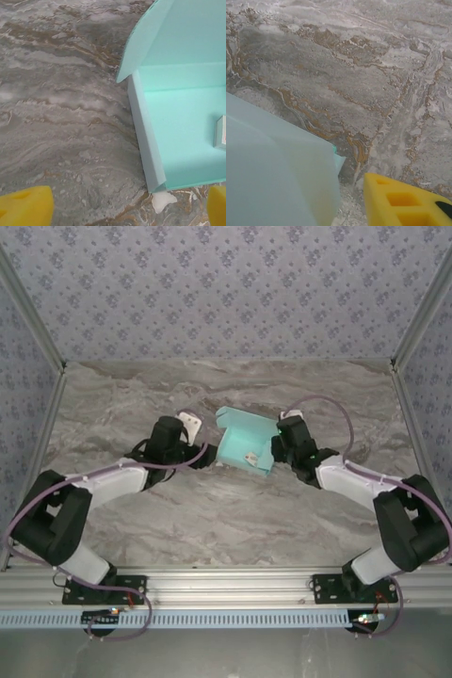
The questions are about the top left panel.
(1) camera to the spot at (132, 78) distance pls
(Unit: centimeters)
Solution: 18.5 cm
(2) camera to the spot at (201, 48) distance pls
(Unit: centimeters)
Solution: 18.0 cm
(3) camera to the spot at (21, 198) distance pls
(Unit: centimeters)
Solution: 7.8 cm
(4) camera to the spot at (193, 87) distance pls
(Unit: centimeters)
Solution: 23.0 cm
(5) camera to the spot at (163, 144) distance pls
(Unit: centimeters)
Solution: 20.1 cm
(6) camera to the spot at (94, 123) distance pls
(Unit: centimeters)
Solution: 20.7 cm
